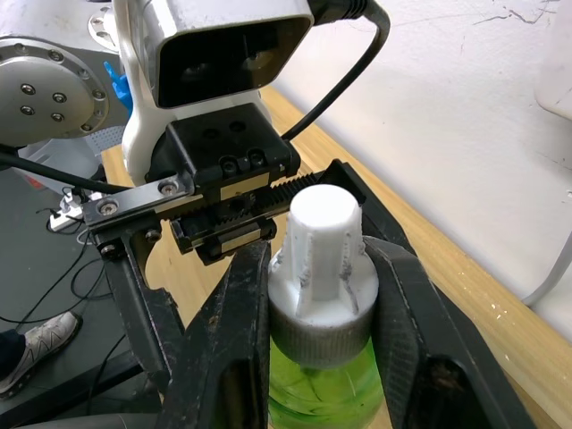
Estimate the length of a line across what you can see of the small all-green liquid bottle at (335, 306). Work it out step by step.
Physical span ≈ 2.2 cm
Edges: (270, 307), (373, 306)
Span in the image = √((373 - 270)² + (307 - 306)²) = 103 px
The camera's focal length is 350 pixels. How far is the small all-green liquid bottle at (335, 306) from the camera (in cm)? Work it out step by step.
Depth = focal length · physical span / span in the image = 350 · 2.2 / 103 = 7.5 cm
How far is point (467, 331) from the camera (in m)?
0.06
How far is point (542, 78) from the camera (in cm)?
20.5
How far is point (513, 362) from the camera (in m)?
0.26
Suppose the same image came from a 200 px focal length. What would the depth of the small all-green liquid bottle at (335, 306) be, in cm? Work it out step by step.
Depth = focal length · physical span / span in the image = 200 · 2.2 / 103 = 4.3 cm
